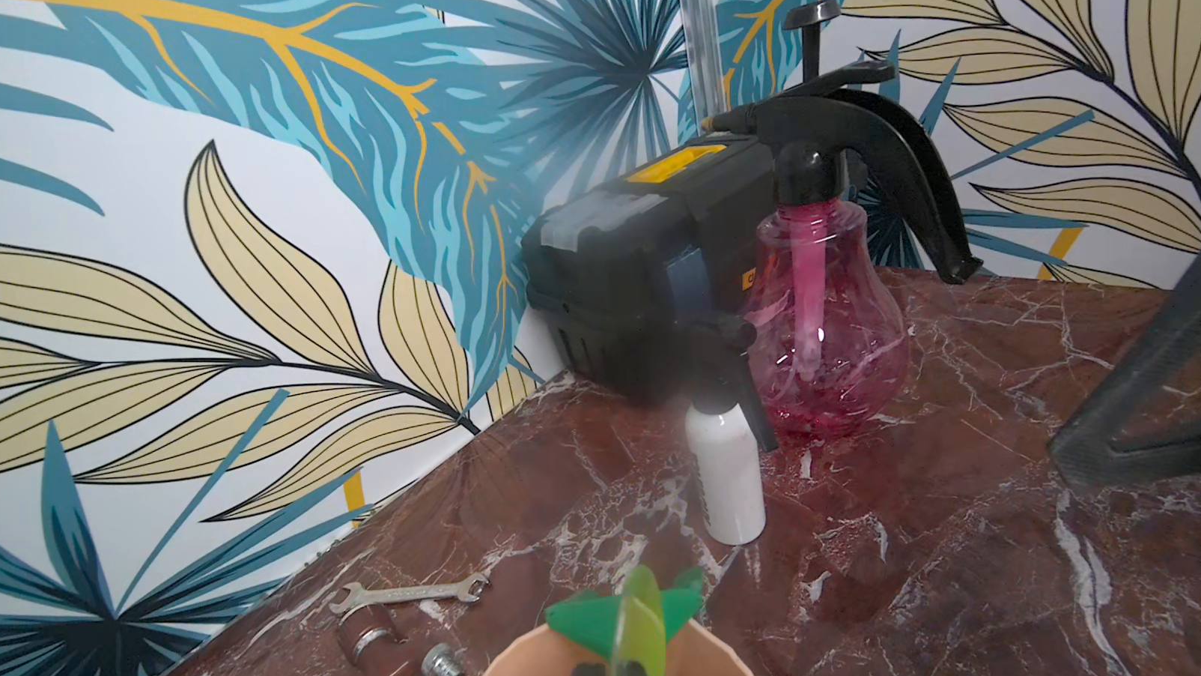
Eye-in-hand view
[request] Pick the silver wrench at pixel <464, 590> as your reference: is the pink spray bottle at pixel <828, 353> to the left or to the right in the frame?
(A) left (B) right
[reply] B
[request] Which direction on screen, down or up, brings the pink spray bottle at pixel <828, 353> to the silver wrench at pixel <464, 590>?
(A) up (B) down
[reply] B
